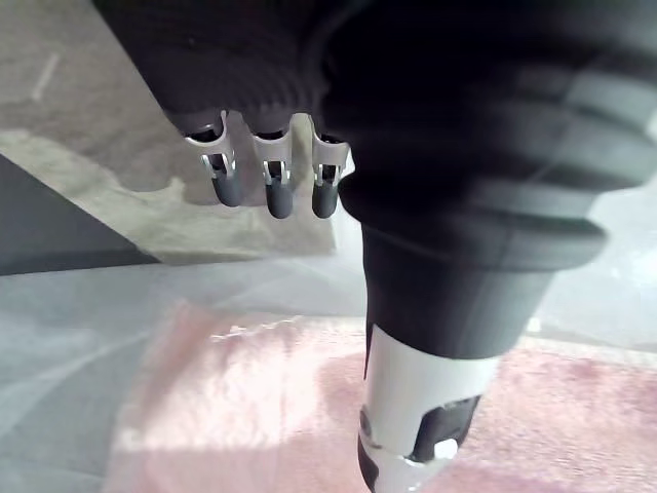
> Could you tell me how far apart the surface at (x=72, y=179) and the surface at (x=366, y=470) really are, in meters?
0.184 m or so.
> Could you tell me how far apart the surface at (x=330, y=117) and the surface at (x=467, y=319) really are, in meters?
0.053 m or so.
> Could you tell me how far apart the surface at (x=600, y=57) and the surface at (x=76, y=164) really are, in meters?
0.188 m or so.
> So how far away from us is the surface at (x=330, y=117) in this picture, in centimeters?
7.0 cm.
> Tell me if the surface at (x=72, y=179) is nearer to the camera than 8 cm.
Nope.
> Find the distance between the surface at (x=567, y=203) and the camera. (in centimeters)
The depth is 5.5 cm.
